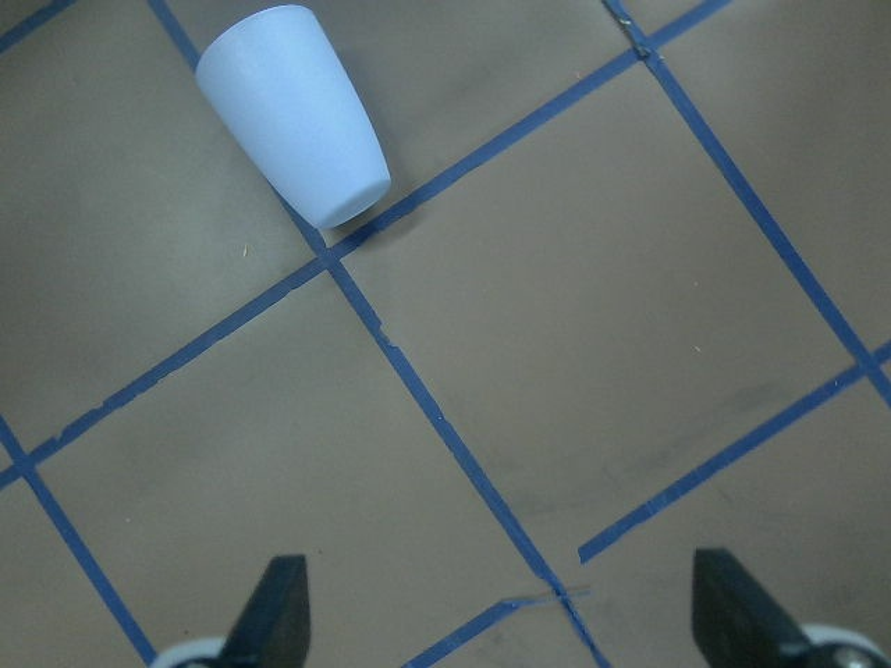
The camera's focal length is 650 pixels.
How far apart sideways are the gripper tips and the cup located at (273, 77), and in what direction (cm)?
10.8 centimeters to the left to line up with the cup located at (273, 77).
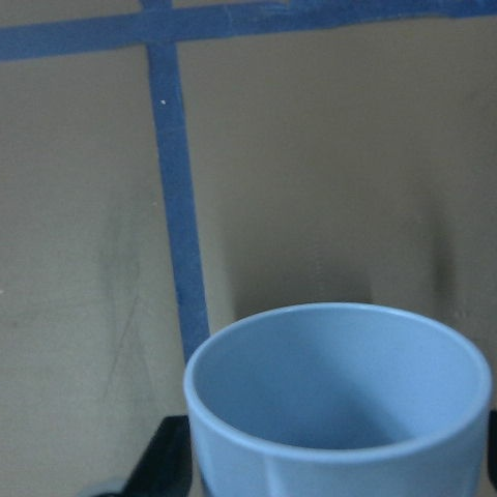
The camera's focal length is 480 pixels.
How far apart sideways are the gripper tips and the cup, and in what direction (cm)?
0.6 centimeters to the left to line up with the cup.
